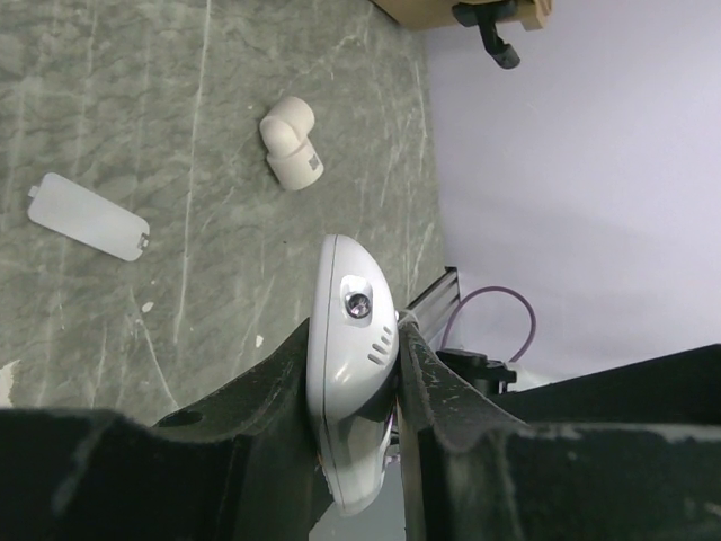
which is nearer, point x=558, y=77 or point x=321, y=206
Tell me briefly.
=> Closer: point x=321, y=206
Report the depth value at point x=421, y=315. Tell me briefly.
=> Around 67.3 cm.
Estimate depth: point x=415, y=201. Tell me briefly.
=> Its depth is about 65.5 cm.
